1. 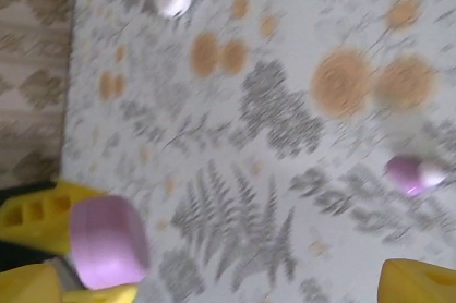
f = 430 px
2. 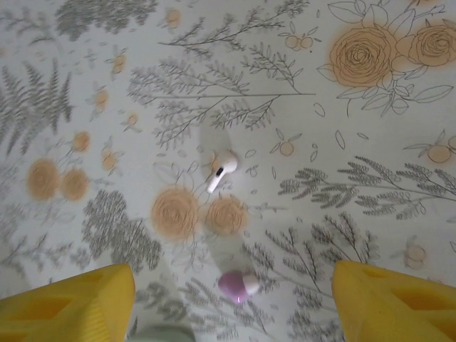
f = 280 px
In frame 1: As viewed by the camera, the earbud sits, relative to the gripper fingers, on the right.
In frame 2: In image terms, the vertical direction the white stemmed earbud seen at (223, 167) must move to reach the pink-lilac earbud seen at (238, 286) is down.
